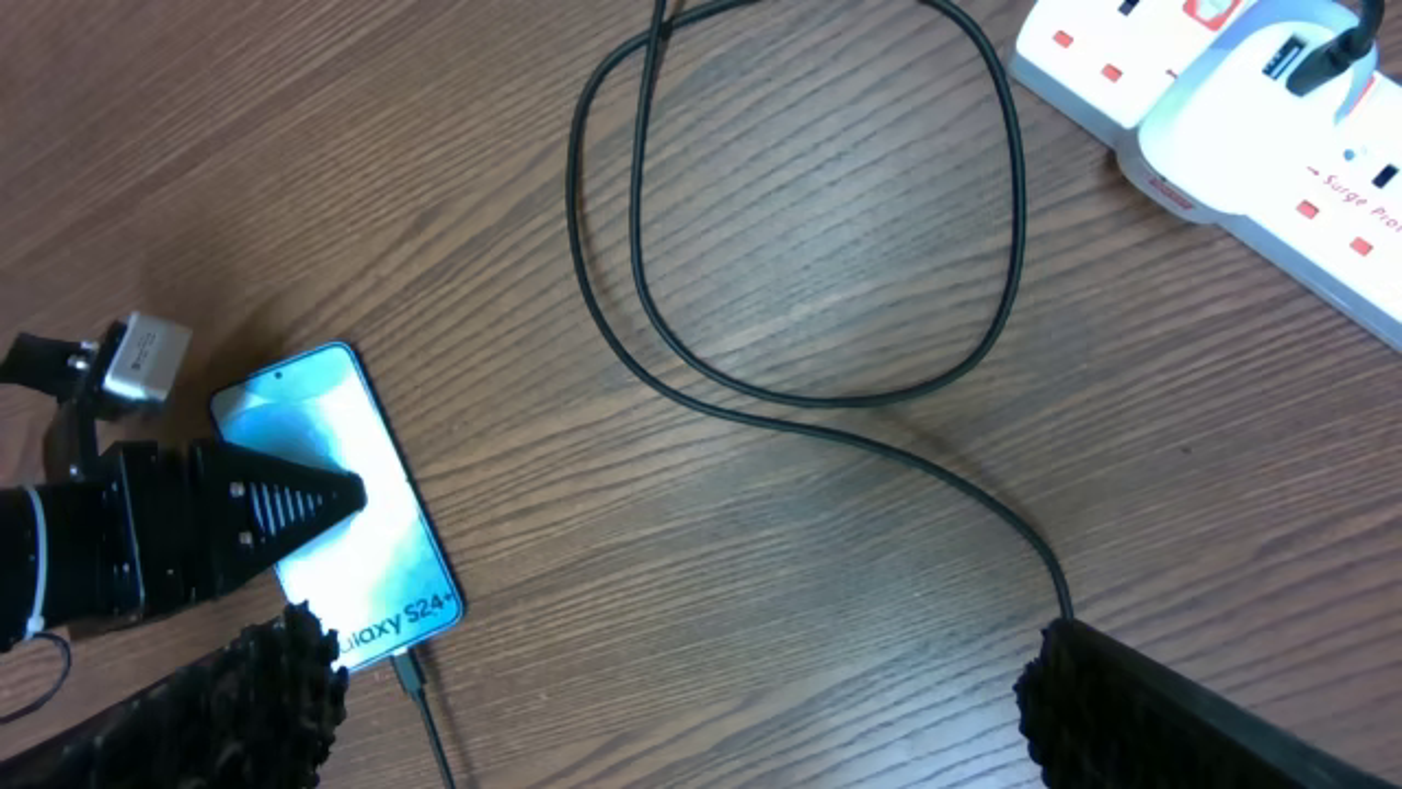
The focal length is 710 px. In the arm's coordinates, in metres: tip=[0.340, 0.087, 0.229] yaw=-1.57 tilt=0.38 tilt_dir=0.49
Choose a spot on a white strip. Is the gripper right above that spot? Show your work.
White strip: pixel (40, 524)
Spot straight below the gripper: (793, 421)
Offset right in the image: about -0.265 m
Offset up in the image: about -0.031 m
Image right, in the arm's axes = (cos(yaw), sin(yaw)) = (cos(-1.57), sin(-1.57)) = (0.001, -1.000)
Image up, in the arm's axes = (-sin(yaw), cos(yaw)) = (1.000, 0.001)
Move = offset right * image right + offset up * image up = -0.265 * (0.001, -1.000) + (-0.031) * (1.000, 0.001) = (-0.031, 0.265) m
Goal = tip + move = (0.340, 0.087) + (-0.031, 0.265) = (0.309, 0.352) m
Length of the move = sqrt((-0.031)^2 + 0.265^2) = 0.267 m
Lined up (within 0.02 m)? 0.267 >= 0.02, so no
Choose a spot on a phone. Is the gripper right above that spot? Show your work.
Phone: pixel (366, 573)
Spot straight below the gripper: (793, 421)
Offset right in the image: about -0.224 m
Offset up in the image: about -0.089 m
Image right, in the arm's axes = (cos(yaw), sin(yaw)) = (cos(-1.57), sin(-1.57)) = (0.001, -1.000)
Image up, in the arm's axes = (-sin(yaw), cos(yaw)) = (1.000, 0.001)
Move = offset right * image right + offset up * image up = -0.224 * (0.001, -1.000) + (-0.089) * (1.000, 0.001) = (-0.089, 0.224) m
Goal = tip + move = (0.340, 0.087) + (-0.089, 0.224) = (0.251, 0.311) m
Length of the move = sqrt((-0.089)^2 + 0.224^2) = 0.241 m
Lined up (within 0.02 m)? 0.241 >= 0.02, so no
